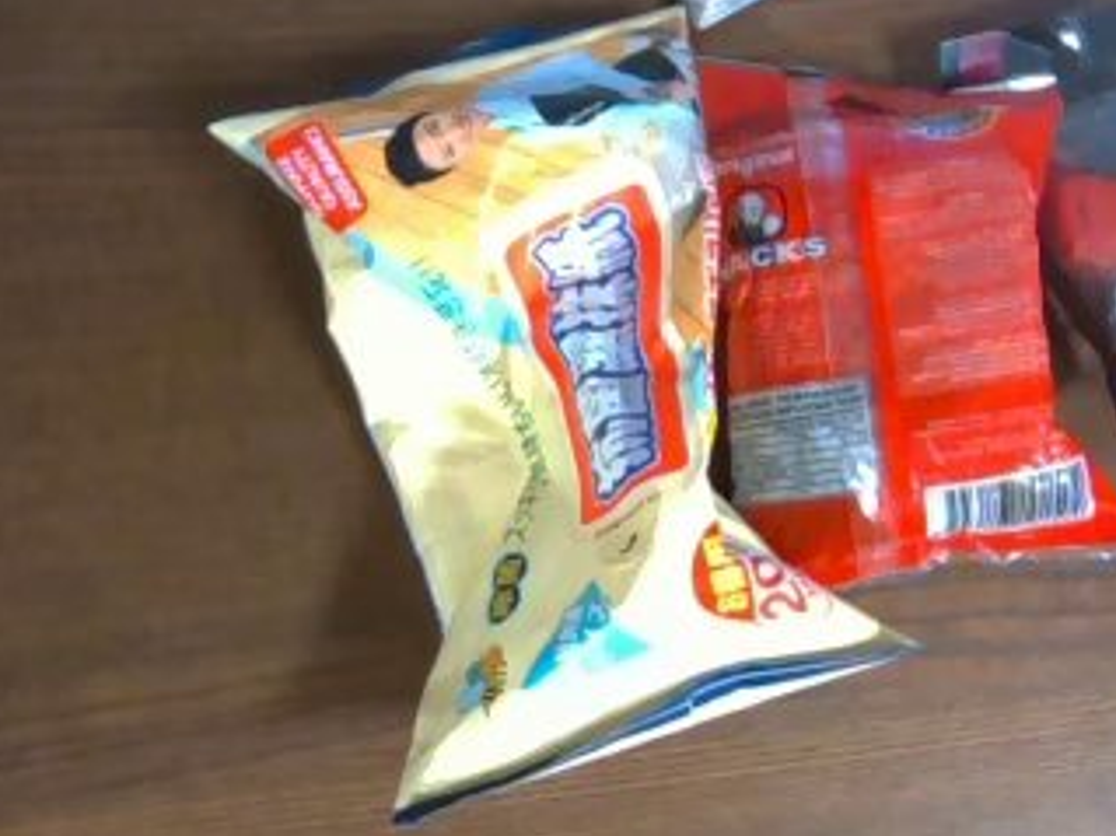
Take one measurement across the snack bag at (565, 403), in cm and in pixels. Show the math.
Physical size ≈ 18.1 cm
Endpoints: (475, 61), (654, 737)
Size in pixels = √((654 - 475)² + (737 - 61)²) = 699 px
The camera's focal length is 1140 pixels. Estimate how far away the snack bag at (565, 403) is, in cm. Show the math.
Distance = focal length × physical size / size in pixels = 1140 × 18.1 / 699 = 29.5 cm
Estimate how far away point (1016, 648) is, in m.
0.344
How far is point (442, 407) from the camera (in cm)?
31.1
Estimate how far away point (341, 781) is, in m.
0.319
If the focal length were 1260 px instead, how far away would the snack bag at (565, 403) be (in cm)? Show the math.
Distance = focal length × physical size / size in pixels = 1260 × 18.1 / 699 = 32.6 cm
